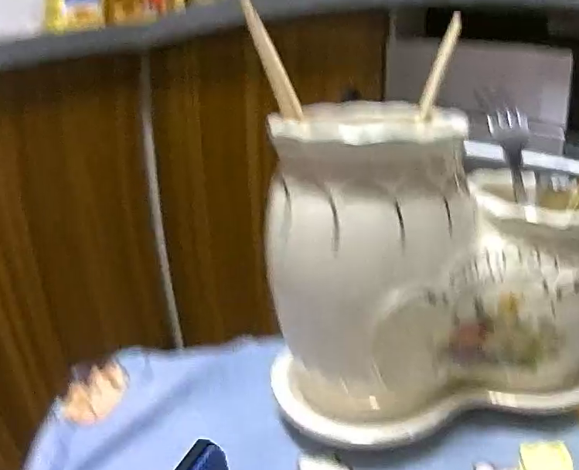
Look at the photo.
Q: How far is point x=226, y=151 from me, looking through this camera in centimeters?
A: 69.8 cm
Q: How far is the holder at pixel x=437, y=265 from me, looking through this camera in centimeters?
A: 17.4 cm
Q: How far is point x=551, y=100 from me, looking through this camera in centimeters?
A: 38.2 cm
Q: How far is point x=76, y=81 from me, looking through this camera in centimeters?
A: 69.6 cm
